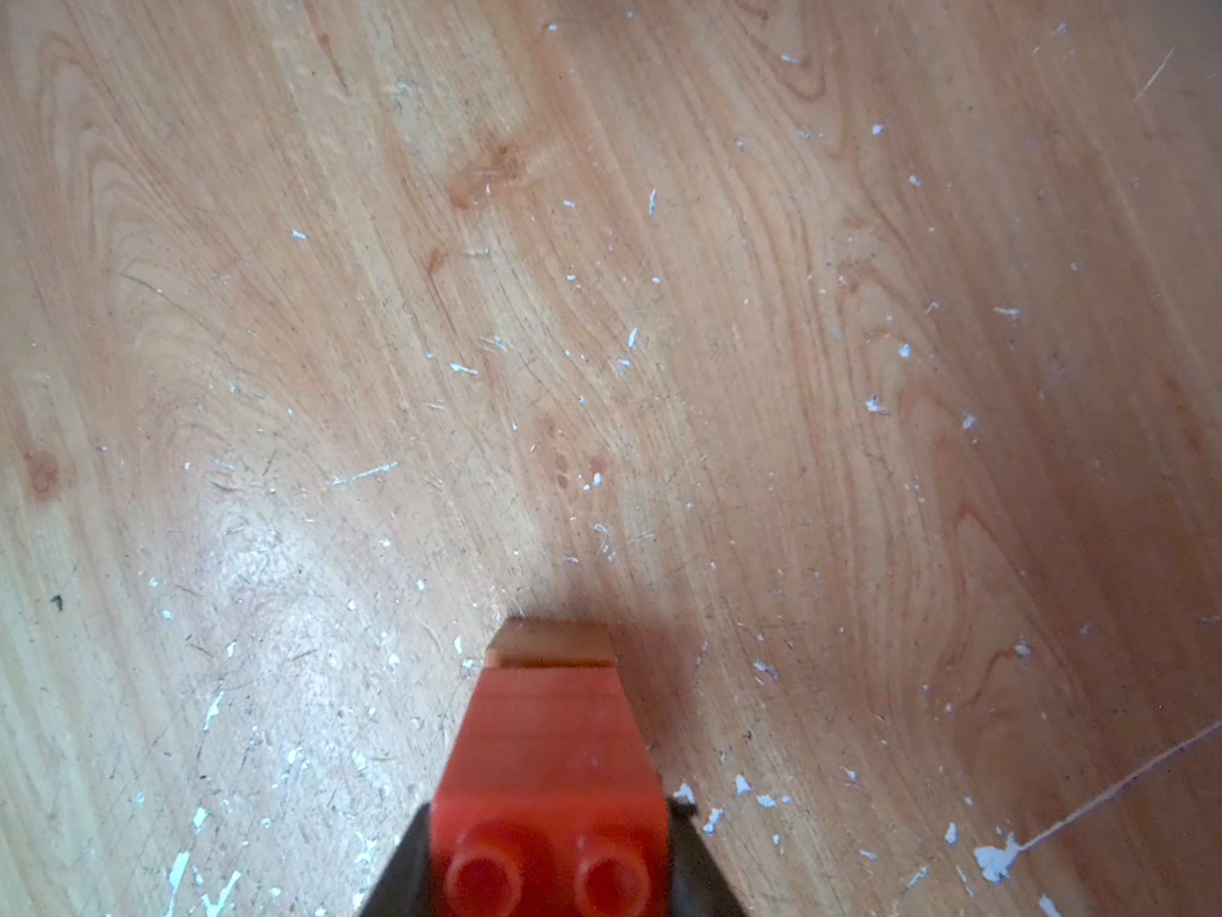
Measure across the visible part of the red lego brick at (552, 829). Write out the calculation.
Actual span ≈ 3.0 cm
Edge pixels: (430, 829), (666, 829)
Apparent span = 666 - 430 = 236 px
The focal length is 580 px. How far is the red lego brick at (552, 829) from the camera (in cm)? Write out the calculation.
Distance from the camera = focal length × actual span / apparent span = 580 × 3.0 / 236 = 7.4 cm
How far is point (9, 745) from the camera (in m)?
0.205
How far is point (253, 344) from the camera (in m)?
0.202
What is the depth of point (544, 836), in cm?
7.3
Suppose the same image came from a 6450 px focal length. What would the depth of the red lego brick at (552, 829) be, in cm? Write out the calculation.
Distance from the camera = focal length × actual span / apparent span = 6450 × 3.0 / 236 = 82.0 cm
